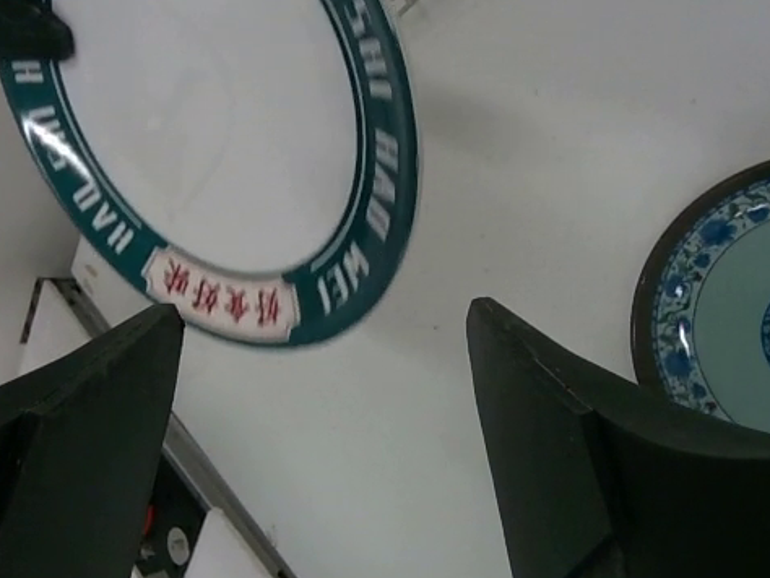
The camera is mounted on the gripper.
Lining my fingers up with the small teal patterned plate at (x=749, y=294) takes a sideways move of 17.4 centimetres to the right.
In the gripper's forward direction, the gap from the tips to the small teal patterned plate measures 6.8 centimetres.
